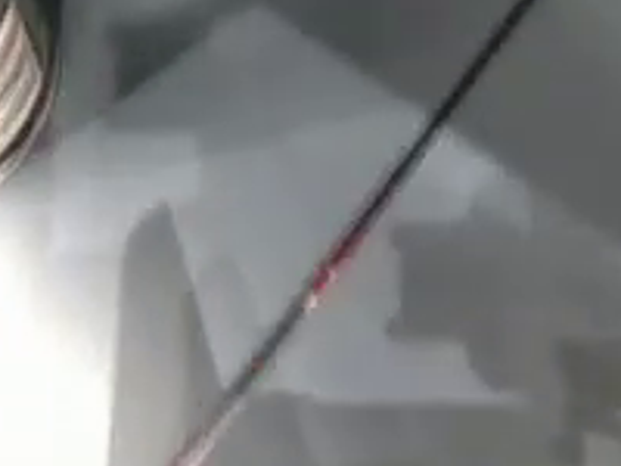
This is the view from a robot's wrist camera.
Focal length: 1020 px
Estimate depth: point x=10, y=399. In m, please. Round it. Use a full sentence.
Measured from the camera, point x=10, y=399 is 0.20 m away.

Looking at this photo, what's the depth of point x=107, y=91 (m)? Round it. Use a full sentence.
In this image, the depth of point x=107, y=91 is roughly 0.23 m.

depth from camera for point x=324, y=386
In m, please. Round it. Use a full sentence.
From where the picture was taken, point x=324, y=386 is about 0.21 m away.

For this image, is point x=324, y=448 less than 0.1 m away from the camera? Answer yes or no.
No.

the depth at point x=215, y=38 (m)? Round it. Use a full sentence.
Looking through the camera, point x=215, y=38 is about 0.23 m away.

